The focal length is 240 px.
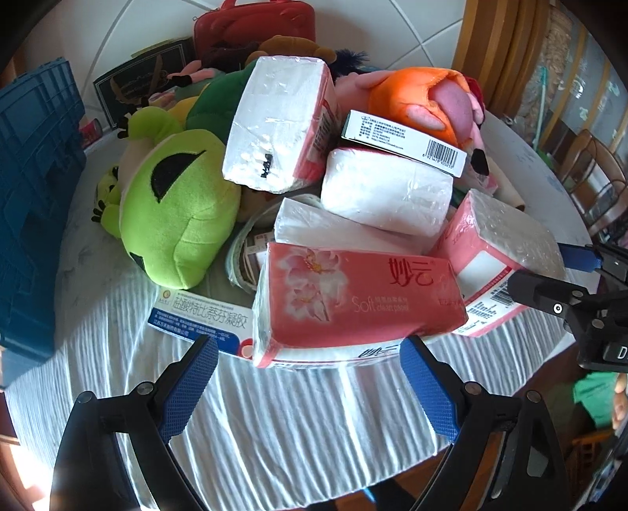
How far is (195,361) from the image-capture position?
8.2cm

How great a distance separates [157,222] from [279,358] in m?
0.123

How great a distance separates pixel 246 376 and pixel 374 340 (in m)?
0.123

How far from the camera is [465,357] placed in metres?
0.181

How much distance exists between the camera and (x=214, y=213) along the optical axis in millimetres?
158

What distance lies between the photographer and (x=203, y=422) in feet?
0.486

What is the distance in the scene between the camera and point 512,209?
0.124m

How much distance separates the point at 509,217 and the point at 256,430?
23.9cm

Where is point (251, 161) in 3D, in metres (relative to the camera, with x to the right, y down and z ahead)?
(-0.038, -0.058, 0.137)

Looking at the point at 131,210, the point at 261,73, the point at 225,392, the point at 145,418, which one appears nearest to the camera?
the point at 145,418

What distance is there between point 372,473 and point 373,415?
0.053m

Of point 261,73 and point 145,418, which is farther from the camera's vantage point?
point 261,73

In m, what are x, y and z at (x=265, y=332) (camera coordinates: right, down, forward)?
(-0.019, 0.030, 0.090)

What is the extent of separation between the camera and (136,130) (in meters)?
0.153

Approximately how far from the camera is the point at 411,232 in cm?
16.2

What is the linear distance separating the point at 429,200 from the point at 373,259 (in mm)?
70

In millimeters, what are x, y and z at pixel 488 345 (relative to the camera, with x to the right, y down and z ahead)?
(176, 87, 185)

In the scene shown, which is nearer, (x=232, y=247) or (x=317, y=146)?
(x=317, y=146)

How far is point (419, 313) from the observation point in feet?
0.364

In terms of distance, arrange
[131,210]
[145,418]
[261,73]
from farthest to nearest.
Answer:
[131,210], [261,73], [145,418]

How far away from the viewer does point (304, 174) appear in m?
0.146

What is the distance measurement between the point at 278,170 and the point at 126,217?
4.81 inches

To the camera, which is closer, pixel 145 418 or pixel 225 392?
pixel 145 418
